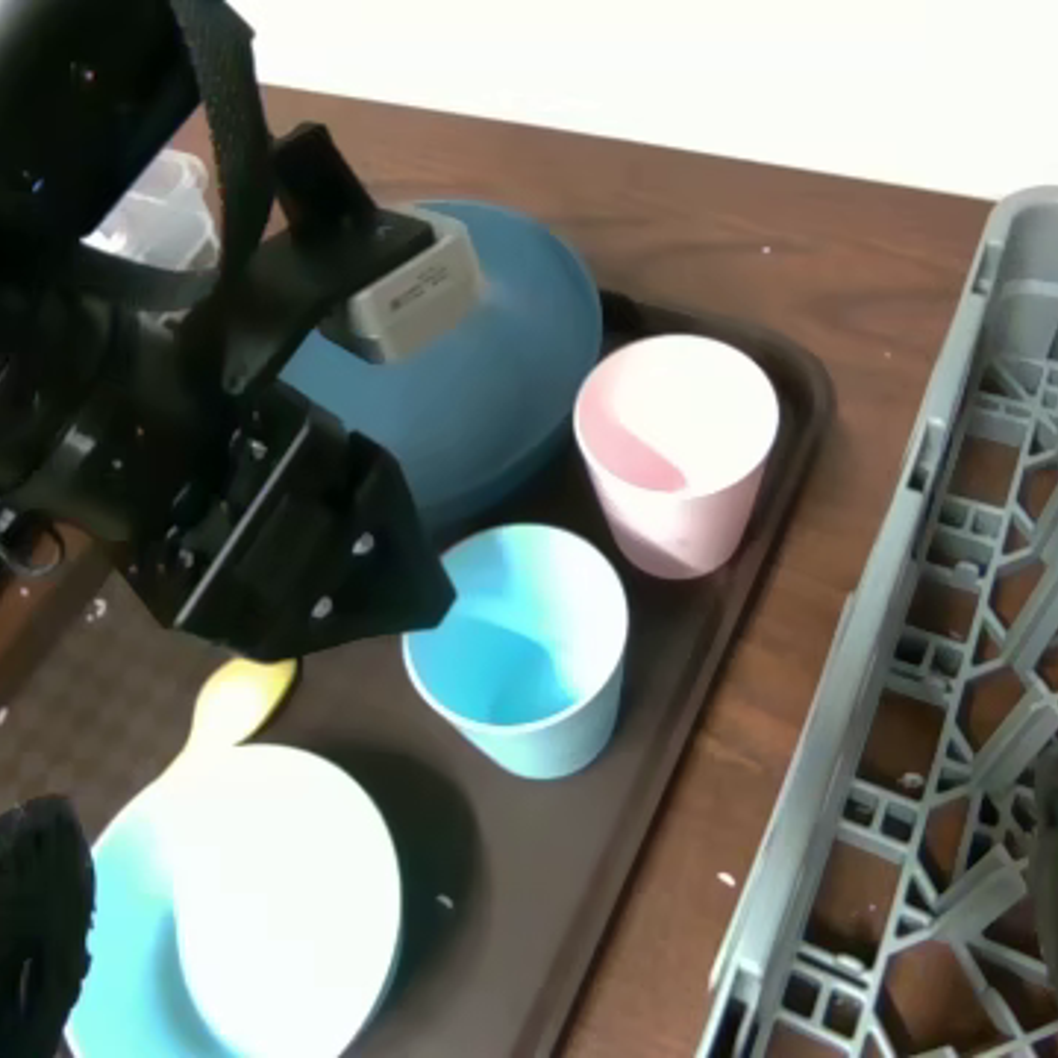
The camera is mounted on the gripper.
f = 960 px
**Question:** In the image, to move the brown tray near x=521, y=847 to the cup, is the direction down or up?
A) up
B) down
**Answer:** A)

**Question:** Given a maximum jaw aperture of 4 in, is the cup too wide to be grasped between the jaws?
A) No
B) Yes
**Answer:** A)

